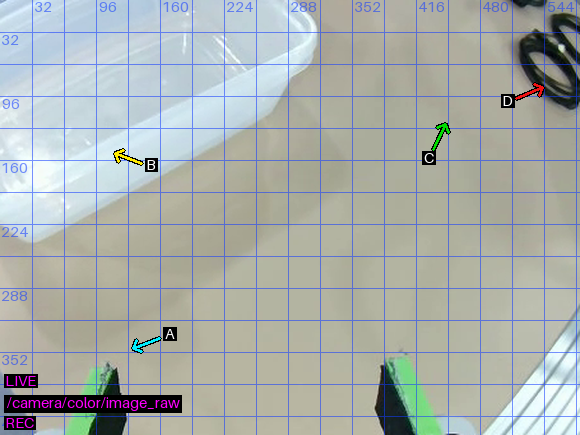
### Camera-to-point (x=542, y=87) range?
roughly 60.8cm

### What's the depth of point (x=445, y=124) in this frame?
roughly 53.4cm

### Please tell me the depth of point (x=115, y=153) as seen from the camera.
roughly 30.9cm

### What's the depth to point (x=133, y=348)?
roughly 35.7cm

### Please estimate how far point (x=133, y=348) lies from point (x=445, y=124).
roughly 42.8cm

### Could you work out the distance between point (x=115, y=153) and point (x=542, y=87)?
roughly 60.6cm

